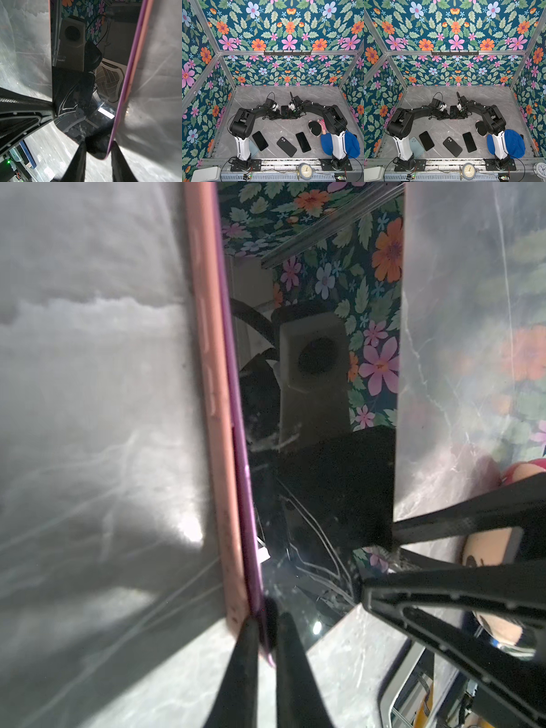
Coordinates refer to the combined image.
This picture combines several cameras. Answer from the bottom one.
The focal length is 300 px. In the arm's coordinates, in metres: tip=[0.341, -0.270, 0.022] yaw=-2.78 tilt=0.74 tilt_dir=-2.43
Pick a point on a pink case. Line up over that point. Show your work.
Pink case: at (214, 381)
Where the gripper would land: (247, 616)
Offset right in the image: about -0.010 m
Offset up in the image: about 0.071 m
Image right, in the arm's axes = (cos(yaw), sin(yaw)) = (cos(-2.78), sin(-2.78)) = (-0.935, -0.354)
Image up, in the arm's axes = (-sin(yaw), cos(yaw)) = (0.354, -0.935)
Move = offset right * image right + offset up * image up = -0.010 * (-0.935, -0.354) + 0.071 * (0.354, -0.935) = (0.034, -0.063) m
Goal = tip + move = (0.341, -0.270) + (0.034, -0.063) = (0.375, -0.333) m
Distance to move = sqrt(0.034^2 + (-0.063)^2) = 0.072 m
Already lined up (within 0.02 m)? 0.072 >= 0.02, so no
